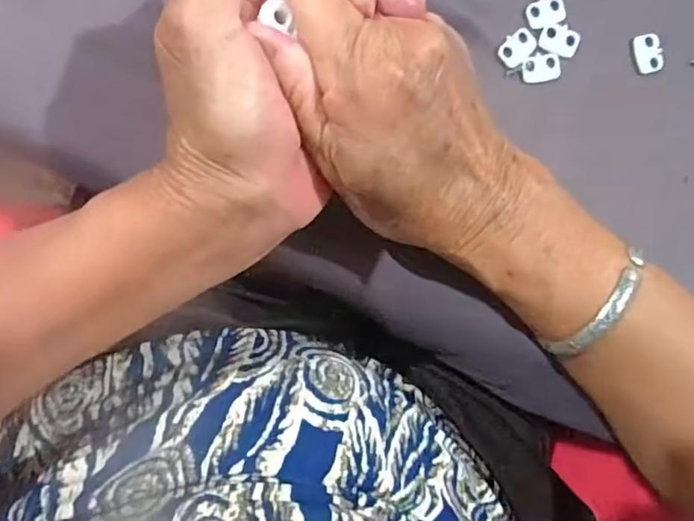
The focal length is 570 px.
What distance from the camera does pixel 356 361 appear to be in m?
0.325

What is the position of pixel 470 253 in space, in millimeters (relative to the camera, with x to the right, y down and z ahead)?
(49, -3, 227)

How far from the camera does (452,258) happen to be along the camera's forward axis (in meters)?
0.231

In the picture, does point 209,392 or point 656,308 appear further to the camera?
point 209,392

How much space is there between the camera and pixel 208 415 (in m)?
0.275

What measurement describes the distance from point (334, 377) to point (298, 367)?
0.064 feet

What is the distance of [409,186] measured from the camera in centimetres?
20.4

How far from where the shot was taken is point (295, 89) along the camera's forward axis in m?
0.191

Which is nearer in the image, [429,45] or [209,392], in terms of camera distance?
[429,45]

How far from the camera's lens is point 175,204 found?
194mm

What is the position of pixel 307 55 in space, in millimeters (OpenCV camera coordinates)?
(-13, -68, 189)

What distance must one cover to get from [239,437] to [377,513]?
0.071 meters

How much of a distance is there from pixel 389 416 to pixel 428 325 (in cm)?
7.8

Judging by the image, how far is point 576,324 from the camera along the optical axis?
8.86 inches

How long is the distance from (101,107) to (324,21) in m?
0.137

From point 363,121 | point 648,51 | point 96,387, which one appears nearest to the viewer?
point 363,121

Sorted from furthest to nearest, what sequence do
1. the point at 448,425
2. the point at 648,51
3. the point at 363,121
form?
the point at 448,425 > the point at 648,51 > the point at 363,121

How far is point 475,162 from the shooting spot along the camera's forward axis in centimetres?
21.4

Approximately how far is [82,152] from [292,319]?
167mm

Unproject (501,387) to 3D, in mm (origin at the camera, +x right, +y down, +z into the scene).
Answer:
(88, 72, 328)

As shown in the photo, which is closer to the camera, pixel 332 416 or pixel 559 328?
pixel 559 328

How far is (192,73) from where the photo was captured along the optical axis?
0.588 ft
